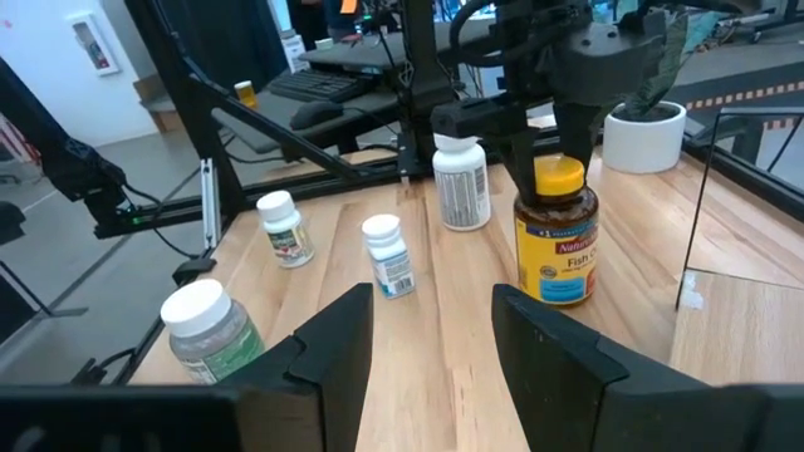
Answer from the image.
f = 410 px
Which should a helper touch first if told to work through the objects from right to left in this photo, the white cap at <196, 306> or the yellow cap at <559, 170>?
the yellow cap
If the yellow cap at <559, 170> slides right in the image, does the sideways gap between it and the white cap at <196, 306> get smaller?
no
If a scanner read this picture from top to bottom, which of the white cap at <196, 306> or the yellow cap at <559, 170> would get scanned first?
the yellow cap
